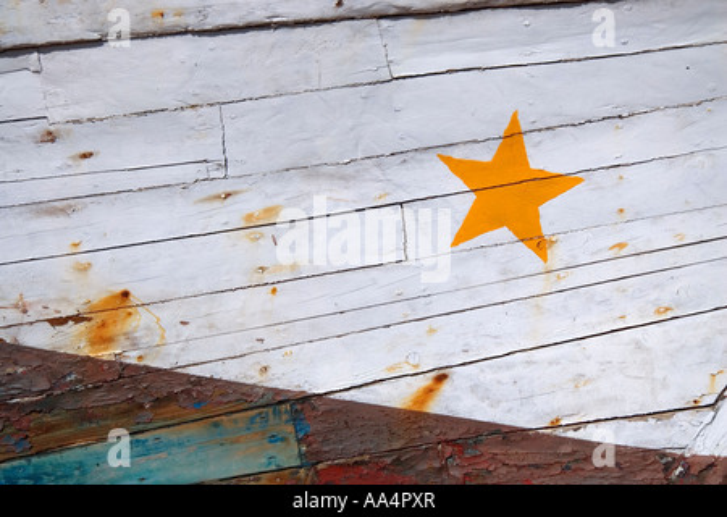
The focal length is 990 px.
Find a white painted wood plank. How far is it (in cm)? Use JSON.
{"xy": [210, 70], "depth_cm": 203.4}
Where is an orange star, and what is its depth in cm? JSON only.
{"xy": [508, 191], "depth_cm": 218.1}
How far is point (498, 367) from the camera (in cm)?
226.6
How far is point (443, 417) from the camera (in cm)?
227.3
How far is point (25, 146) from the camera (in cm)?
201.2
